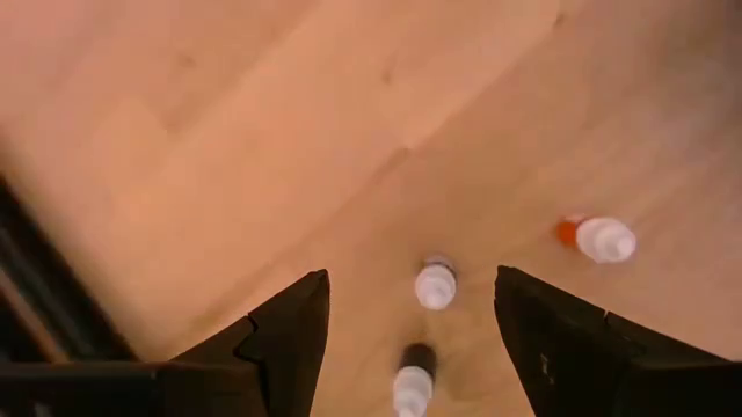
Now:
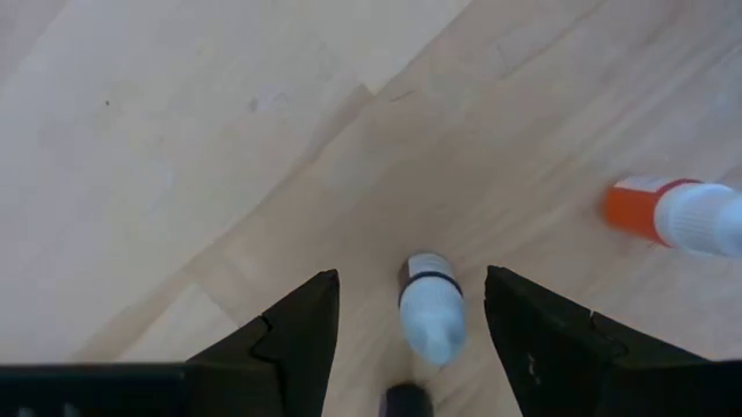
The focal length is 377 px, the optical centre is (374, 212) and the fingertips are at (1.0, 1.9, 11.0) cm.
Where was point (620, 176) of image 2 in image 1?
[569, 211]
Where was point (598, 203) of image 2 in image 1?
[555, 228]
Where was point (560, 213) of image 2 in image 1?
[529, 233]
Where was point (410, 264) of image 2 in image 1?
[427, 258]
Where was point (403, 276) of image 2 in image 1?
[421, 266]
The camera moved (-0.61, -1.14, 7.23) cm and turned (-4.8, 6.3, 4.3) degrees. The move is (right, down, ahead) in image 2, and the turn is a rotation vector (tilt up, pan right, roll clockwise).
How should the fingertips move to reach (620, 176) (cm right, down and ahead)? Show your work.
Same point in image 1: (569, 211)
Lens distortion: small
With the camera's turn undone = (569, 211) rotated by (4.8, -6.3, -4.3) degrees = (518, 168)
Shift in x = 518 − 620 = -102 px
Pixels from centre = 518 − 374 = 144 px
Depth = (focal length × move right − pixels from centre × move ahead) ÷ shift = (377 × (-0.61) − 144 × 7.23) ÷ (-102) = (-229.97 − 1041.12) ÷ (-102) = -1271.09 ÷ (-102) = 12.5 cm
Right of the camera = (x − centre x) × depth ÷ focal length = (620 − 374) × 12.5 ÷ 377 = 8.2 cm
Down from the camera = (y − centre y) × depth ÷ focal length = (176 − 212) × 12.5 ÷ 377 = -1.2 cm
Offset = (right, down, depth) − fingertips = (8.2, -1.2, 12.5) − (1.0, 1.9, 11.0) = (7.2, -3.1, 1.5) cm
Between the fingers? no
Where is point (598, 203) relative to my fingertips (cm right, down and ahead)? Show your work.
Same point in image 1: (555, 228)
Lens distortion: small
With the camera's turn undone = (555, 228) rotated by (4.8, -6.3, -4.3) degrees = (506, 185)
Shift in x = 506 − 598 = -92 px
Pixels from centre = 506 − 374 = 132 px
Depth = (focal length × move right − pixels from centre × move ahead) ÷ shift = (377 × (-0.61) − 132 × 7.23) ÷ (-92) = (-229.97 − 954.36) ÷ (-92) = -1184.33 ÷ (-92) = 12.9 cm
Right of the camera = (x − centre x) × depth ÷ focal length = (598 − 374) × 12.9 ÷ 377 = 7.7 cm
Down from the camera = (y − centre y) × depth ÷ focal length = (203 − 212) × 12.9 ÷ 377 = -0.3 cm
Offset = (right, down, depth) − fingertips = (7.7, -0.3, 12.9) − (1.0, 1.9, 11.0) = (6.7, -2.2, 1.9) cm
Between the fingers? no
